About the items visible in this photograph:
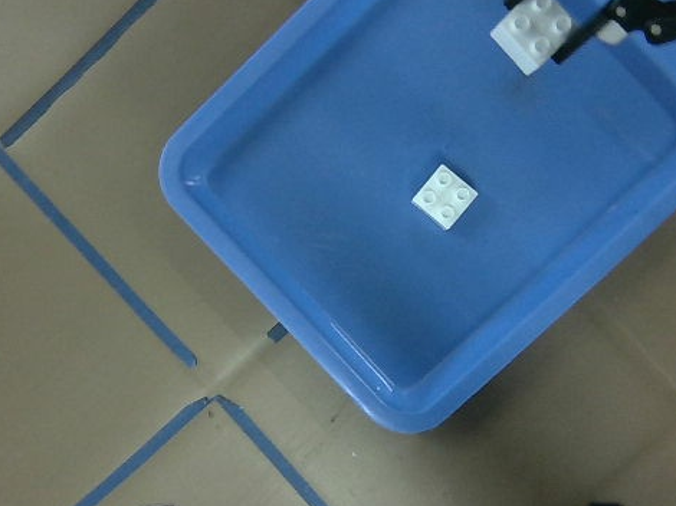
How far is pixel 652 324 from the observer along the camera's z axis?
1.528 ft

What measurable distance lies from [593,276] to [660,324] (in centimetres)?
7.2

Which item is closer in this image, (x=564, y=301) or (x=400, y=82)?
(x=564, y=301)

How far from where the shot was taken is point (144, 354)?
0.48 m

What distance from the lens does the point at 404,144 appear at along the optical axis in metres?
0.47

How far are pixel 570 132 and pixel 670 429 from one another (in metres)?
0.22

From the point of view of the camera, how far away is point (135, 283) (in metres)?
0.48

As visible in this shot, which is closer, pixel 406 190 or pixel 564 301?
pixel 564 301

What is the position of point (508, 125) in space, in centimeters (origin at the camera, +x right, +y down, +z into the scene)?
(11.9, -8.9, 46.9)

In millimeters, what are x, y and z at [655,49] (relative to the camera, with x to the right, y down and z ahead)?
(214, -138, 457)

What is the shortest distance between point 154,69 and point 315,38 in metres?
0.12

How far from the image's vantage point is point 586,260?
1.448 ft

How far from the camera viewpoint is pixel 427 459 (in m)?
0.47

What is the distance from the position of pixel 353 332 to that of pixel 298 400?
64mm

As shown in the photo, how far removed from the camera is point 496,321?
0.47 m

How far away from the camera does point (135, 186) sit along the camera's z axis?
0.48 meters

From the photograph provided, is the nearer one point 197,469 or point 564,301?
point 564,301

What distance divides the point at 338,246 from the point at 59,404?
23.7 cm

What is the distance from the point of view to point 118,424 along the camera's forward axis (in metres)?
0.49

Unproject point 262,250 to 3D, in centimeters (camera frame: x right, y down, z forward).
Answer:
(-5.4, -0.1, 47.5)

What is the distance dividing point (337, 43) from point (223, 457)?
0.31 meters
